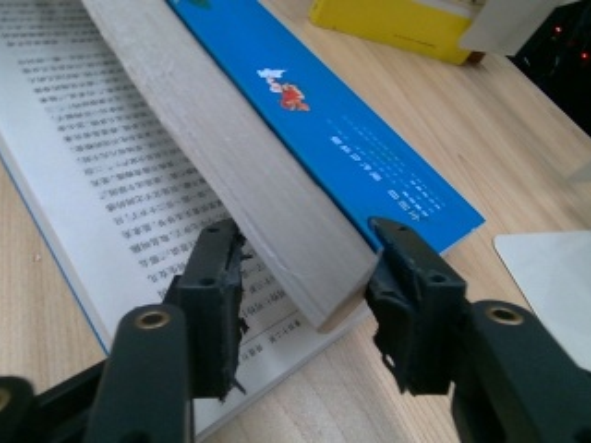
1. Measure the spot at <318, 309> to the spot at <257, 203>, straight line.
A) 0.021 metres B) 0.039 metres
B)
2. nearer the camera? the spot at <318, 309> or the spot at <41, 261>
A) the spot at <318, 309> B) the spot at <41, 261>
A)
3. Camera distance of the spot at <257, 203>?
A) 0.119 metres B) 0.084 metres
A)
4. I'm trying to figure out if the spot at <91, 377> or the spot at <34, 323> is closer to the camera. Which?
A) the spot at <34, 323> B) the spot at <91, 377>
B)
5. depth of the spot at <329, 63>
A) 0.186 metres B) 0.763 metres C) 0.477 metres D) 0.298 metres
D)
